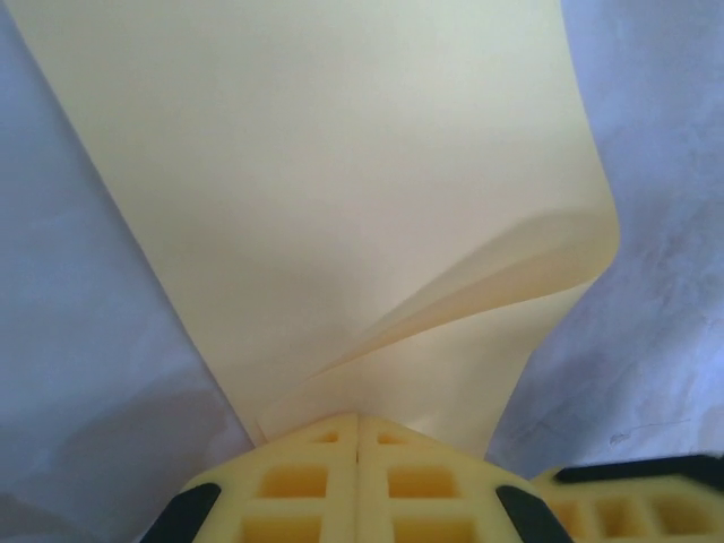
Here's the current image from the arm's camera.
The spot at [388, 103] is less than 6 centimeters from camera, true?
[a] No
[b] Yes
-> a
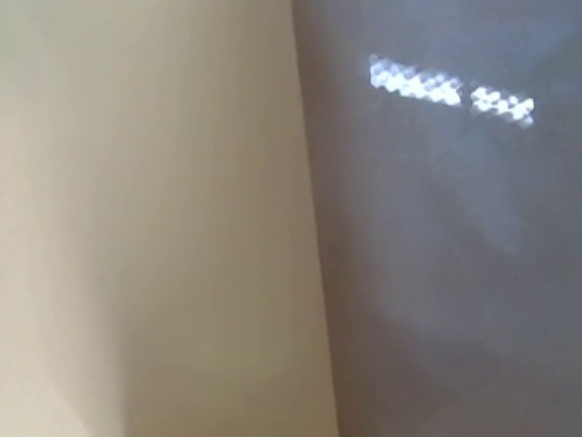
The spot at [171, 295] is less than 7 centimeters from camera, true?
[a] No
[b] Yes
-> a
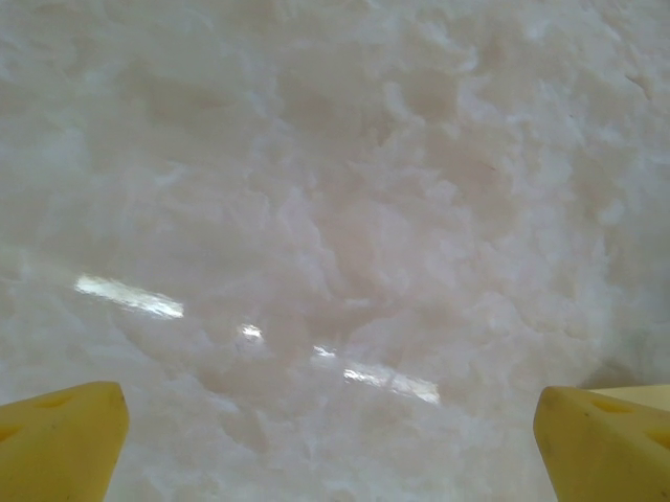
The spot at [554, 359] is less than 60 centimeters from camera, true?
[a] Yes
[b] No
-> a
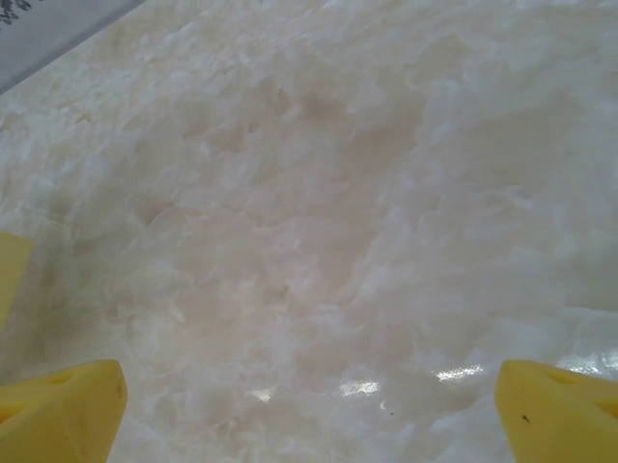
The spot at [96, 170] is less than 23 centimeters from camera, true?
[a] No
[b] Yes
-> a
